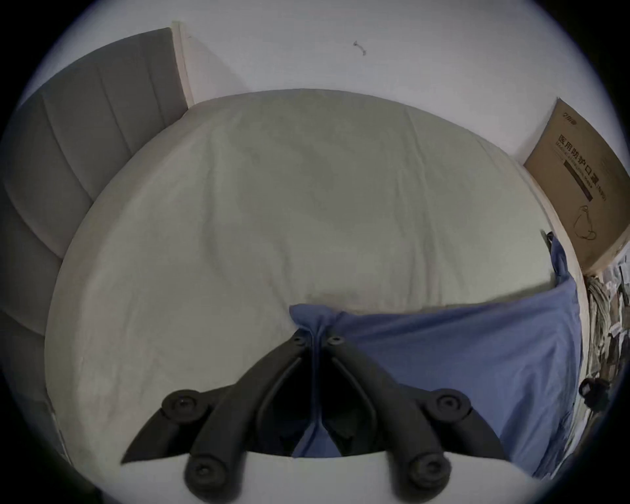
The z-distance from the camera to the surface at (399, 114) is 36 cm.
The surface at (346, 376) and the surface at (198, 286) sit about 12 cm from each other.
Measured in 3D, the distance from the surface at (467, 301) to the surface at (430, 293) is 4 cm.
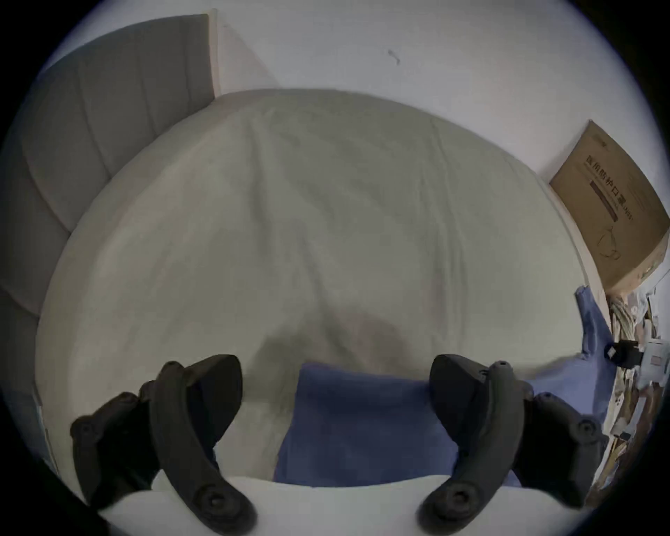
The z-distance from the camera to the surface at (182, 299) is 11 cm.
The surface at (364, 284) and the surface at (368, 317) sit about 2 cm from each other.
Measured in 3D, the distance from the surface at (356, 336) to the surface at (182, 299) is 12 cm.
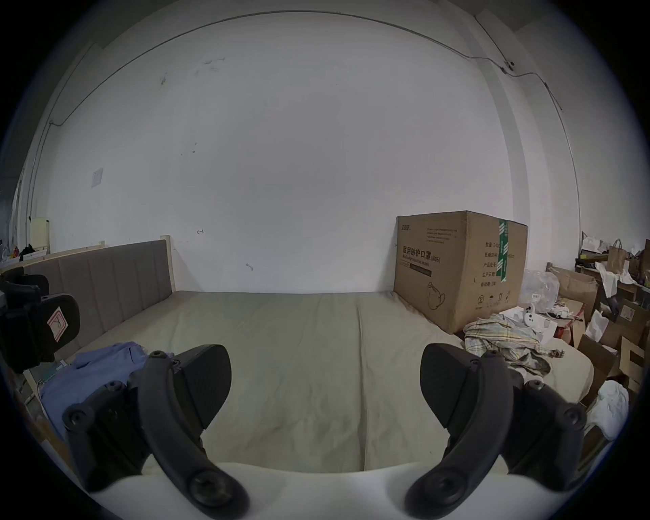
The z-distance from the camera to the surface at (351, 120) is 102 cm.
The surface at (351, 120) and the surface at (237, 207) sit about 91 cm from each other.
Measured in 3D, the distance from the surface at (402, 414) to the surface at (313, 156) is 123 cm.
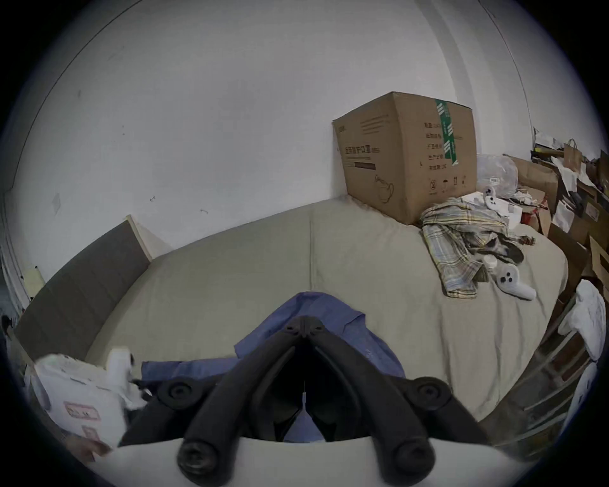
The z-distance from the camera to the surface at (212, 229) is 107 cm.
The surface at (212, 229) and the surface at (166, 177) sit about 46 cm from each other.
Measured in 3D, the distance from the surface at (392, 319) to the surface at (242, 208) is 101 cm.
